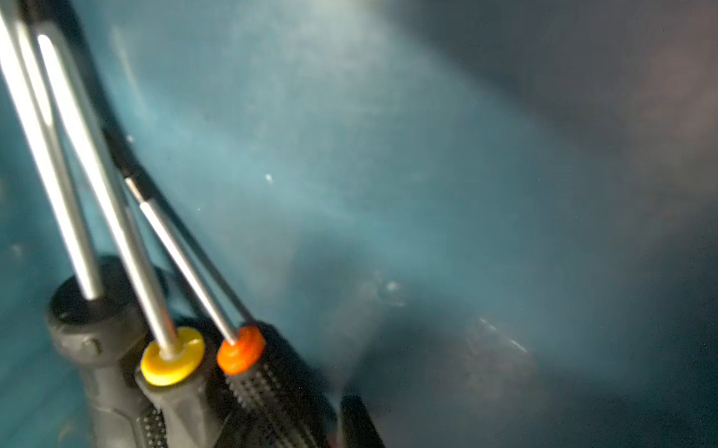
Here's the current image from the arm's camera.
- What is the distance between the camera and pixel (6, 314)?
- about 8.0 cm
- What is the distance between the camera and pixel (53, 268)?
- about 8.8 cm
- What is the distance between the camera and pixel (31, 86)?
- about 5.6 cm
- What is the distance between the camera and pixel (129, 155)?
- about 7.0 cm
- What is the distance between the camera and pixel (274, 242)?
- about 7.6 cm
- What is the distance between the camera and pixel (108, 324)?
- about 7.9 cm
